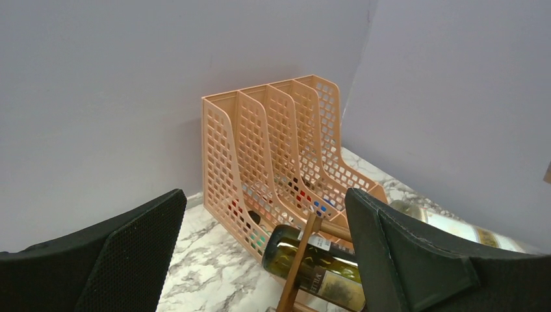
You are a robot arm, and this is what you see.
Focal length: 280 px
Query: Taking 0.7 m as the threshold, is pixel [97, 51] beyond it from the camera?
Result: Nope
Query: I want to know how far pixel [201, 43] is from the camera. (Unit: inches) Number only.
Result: 19.7
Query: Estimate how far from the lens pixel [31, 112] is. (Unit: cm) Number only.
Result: 38.7
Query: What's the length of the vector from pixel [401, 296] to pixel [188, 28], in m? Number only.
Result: 0.501
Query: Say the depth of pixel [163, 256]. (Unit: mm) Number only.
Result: 120
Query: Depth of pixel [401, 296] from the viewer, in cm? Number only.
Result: 8.6
